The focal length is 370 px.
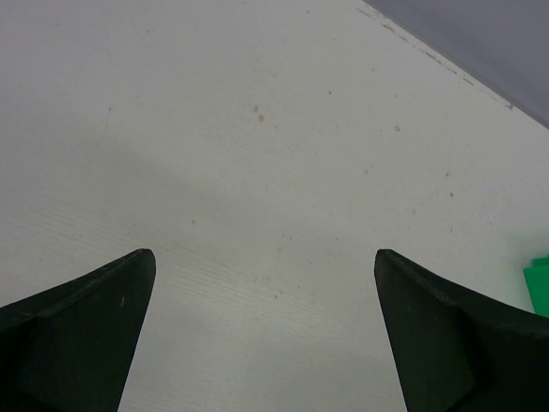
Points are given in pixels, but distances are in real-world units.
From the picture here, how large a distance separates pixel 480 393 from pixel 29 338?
0.094m

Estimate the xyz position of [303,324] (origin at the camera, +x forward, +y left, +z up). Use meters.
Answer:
(0.338, -0.027, -0.110)

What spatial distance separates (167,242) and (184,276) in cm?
3.2

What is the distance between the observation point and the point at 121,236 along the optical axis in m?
0.301

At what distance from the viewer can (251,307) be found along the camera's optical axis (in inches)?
12.76

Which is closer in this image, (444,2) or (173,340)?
(173,340)

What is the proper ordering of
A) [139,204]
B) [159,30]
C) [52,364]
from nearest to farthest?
[52,364], [139,204], [159,30]

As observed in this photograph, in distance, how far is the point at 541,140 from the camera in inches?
22.14

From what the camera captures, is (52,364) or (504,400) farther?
(52,364)

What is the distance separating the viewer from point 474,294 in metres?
0.093

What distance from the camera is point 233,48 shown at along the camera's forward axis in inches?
15.48

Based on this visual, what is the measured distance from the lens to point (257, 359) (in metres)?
0.313

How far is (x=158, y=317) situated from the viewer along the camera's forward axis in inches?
11.57

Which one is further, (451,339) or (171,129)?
(171,129)

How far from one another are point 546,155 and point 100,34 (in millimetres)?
626

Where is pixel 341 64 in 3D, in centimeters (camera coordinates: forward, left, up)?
(44.5, -8.1, 17.1)

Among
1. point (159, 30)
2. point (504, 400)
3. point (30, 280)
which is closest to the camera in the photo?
point (504, 400)

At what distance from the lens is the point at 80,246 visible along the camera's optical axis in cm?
28.7

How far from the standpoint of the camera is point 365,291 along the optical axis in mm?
372

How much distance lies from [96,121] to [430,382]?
0.321 metres

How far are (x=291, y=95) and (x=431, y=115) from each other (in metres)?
0.204

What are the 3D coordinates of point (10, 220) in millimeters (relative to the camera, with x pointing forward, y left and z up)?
(275, 198, -11)

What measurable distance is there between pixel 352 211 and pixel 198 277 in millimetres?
177
